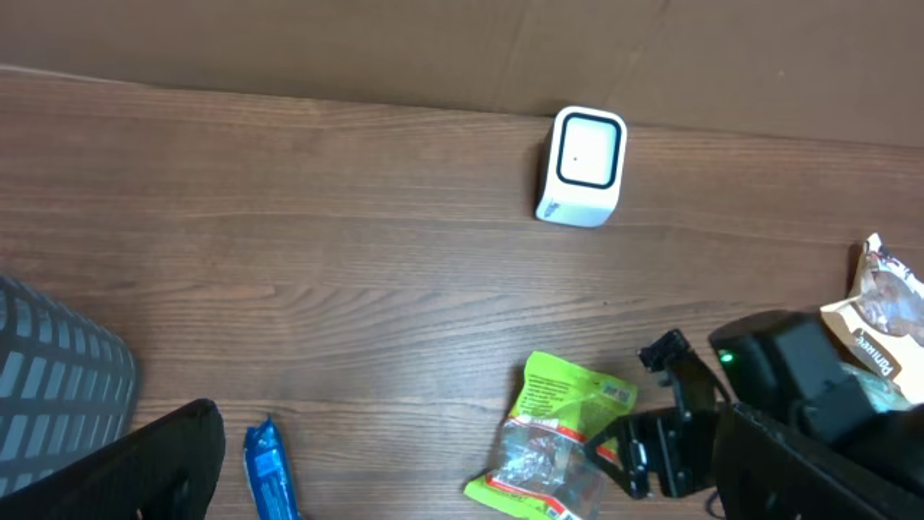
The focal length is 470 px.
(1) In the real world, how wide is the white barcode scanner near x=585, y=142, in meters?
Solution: 0.093
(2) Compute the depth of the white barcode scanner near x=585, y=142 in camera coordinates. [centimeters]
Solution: 55.0
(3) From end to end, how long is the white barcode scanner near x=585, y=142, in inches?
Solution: 5.4
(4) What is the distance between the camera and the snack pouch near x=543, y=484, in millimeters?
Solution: 486
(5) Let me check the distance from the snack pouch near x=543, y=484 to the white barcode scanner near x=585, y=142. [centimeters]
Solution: 38.2
